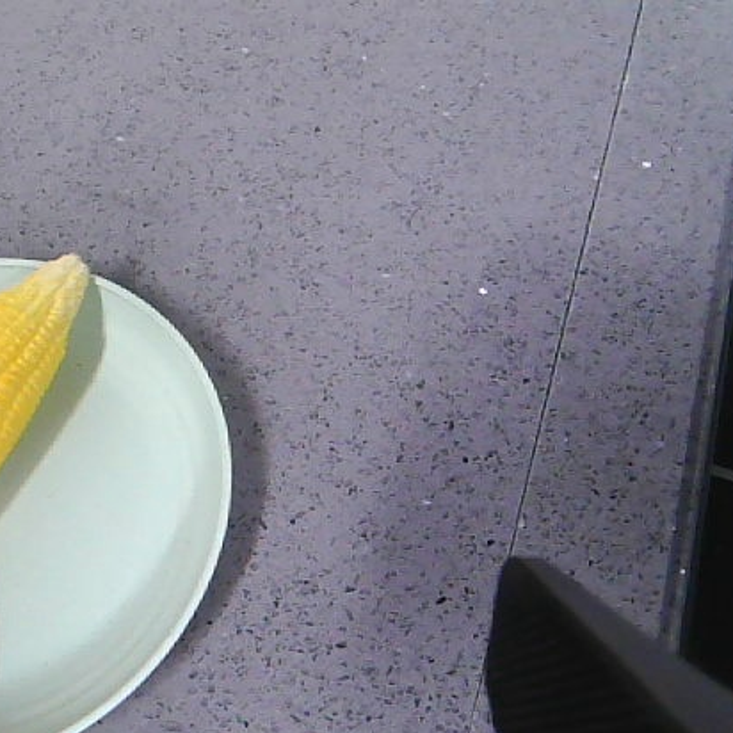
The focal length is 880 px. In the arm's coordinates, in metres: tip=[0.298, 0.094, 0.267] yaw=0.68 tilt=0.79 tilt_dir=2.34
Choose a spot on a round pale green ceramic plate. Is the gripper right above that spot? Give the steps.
Round pale green ceramic plate: at (98, 525)
Where the gripper would land: (279, 723)
Error right in the picture ~ -0.068 m
Error up in the picture ~ 0.069 m
Picture right, in the arm's axes = (cos(yaw), sin(yaw)) = (cos(0.68), sin(0.68)) = (0.778, 0.629)
Picture up, in the arm's axes = (-sin(yaw), cos(yaw)) = (-0.629, 0.778)
Move = error right * picture right + error up * picture up = -0.068 * (0.778, 0.629) + 0.069 * (-0.629, 0.778) = (-0.096, 0.011) m
Target = tip + move = (0.298, 0.094) + (-0.096, 0.011) = (0.202, 0.105) m
Distance to move = sqrt((-0.096)**2 + 0.011**2) = 0.097 m
Lined up (within 0.02 m)? 0.097 >= 0.02, so no
